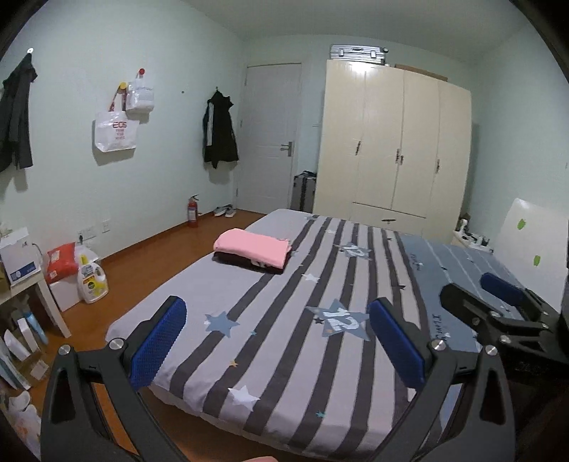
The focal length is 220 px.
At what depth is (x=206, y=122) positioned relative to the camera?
221.8 centimetres

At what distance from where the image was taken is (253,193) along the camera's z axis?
3.142 metres

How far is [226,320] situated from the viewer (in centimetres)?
50.8

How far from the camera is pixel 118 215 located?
1485 millimetres

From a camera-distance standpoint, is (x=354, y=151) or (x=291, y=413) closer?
(x=291, y=413)

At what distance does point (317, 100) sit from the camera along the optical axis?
2366 mm

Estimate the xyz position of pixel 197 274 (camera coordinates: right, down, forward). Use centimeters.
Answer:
(-28.3, 14.1, 69.4)

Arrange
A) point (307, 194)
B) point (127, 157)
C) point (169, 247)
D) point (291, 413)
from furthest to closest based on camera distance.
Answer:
point (307, 194), point (169, 247), point (127, 157), point (291, 413)

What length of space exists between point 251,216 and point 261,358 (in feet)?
8.879

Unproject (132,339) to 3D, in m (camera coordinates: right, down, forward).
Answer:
(-0.068, 0.049, 0.074)

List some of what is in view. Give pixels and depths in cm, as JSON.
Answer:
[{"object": "cream four-door wardrobe", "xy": [395, 142], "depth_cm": 175.4}]

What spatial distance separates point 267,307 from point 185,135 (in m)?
2.209

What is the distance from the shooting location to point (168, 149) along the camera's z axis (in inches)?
73.84

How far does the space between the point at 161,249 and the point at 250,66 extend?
2784mm

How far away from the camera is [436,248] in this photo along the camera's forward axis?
3.960 ft

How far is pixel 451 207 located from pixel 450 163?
0.452 m

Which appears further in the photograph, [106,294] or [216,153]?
[216,153]

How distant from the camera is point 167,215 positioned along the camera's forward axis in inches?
82.93
